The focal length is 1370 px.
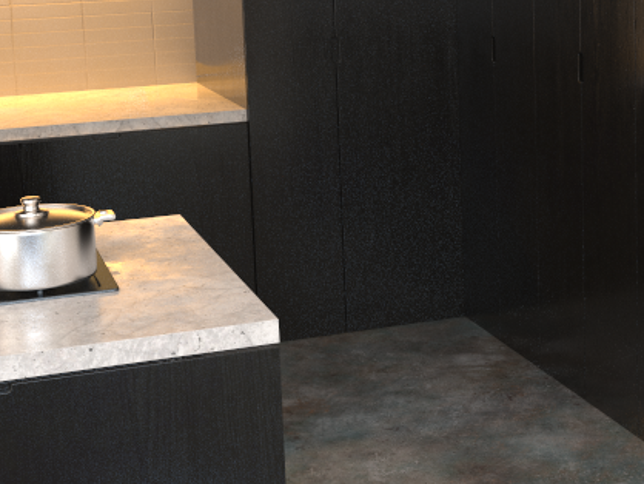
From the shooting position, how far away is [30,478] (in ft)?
8.32

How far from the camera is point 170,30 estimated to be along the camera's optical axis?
20.3 ft

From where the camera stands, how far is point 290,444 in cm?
453

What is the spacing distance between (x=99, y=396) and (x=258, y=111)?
292 centimetres

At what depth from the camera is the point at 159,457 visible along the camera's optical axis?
2.60 m

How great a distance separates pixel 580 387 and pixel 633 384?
40cm

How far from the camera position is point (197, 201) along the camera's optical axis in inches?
211

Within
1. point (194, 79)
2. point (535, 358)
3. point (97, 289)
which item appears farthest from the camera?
point (194, 79)

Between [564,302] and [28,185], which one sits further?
[28,185]

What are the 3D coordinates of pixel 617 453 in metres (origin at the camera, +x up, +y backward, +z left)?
(-0.66, -4.31, -0.92)

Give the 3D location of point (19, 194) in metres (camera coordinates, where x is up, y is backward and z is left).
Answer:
(0.18, -5.16, 1.12)

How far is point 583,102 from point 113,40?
2.47 m

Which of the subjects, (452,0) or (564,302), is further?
(452,0)

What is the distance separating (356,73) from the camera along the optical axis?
543 centimetres

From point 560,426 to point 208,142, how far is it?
175cm

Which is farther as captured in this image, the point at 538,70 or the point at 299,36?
the point at 299,36

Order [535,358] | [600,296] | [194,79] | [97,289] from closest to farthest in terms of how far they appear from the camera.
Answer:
1. [97,289]
2. [600,296]
3. [535,358]
4. [194,79]

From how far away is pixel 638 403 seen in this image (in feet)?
14.4

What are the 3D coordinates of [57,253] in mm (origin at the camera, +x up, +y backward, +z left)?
(-21, -2811, 532)

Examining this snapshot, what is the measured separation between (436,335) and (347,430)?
1.05m

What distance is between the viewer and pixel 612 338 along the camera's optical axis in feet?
14.8

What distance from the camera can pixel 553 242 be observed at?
4864mm

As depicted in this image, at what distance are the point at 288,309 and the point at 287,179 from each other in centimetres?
53
